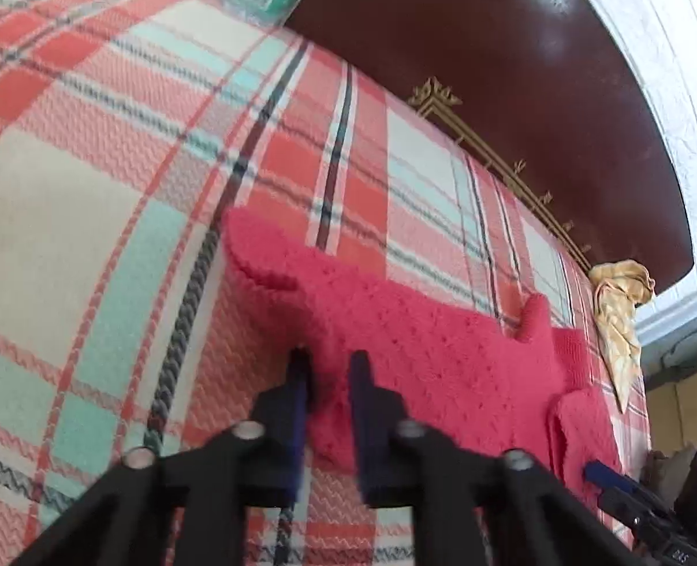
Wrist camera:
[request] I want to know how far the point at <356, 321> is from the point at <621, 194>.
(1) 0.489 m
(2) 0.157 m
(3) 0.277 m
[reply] 1
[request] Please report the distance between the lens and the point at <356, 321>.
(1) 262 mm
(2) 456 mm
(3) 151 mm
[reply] 3
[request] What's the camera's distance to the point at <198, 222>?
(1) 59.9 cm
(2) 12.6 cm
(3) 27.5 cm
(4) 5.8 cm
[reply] 2
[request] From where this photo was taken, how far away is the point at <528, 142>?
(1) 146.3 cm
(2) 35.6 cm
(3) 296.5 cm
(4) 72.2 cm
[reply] 2
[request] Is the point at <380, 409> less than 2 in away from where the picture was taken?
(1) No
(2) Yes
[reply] 1
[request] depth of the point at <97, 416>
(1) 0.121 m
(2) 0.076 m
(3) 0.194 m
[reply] 2
